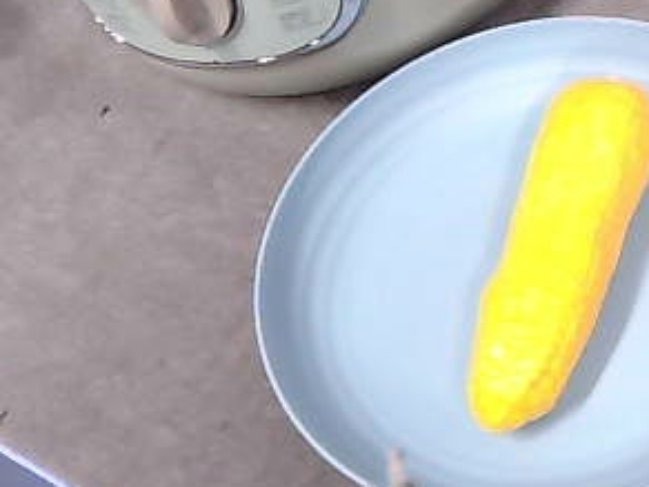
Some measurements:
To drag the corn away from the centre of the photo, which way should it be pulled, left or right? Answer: Right
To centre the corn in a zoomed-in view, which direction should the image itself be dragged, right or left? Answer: Left
